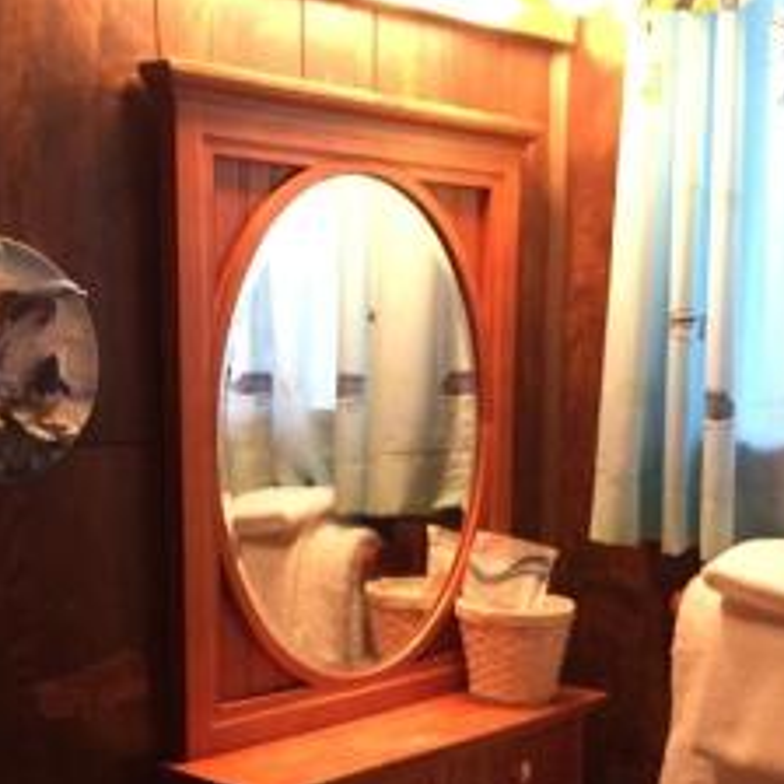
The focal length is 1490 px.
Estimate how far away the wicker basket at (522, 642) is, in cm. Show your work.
Edge pixels: (455, 611), (575, 611)
True span ≈ 14.8 cm
Span in the image = 575 − 455 = 120 px
Depth = focal length × true span / span in the image = 1490 × 14.8 / 120 = 183.8 cm
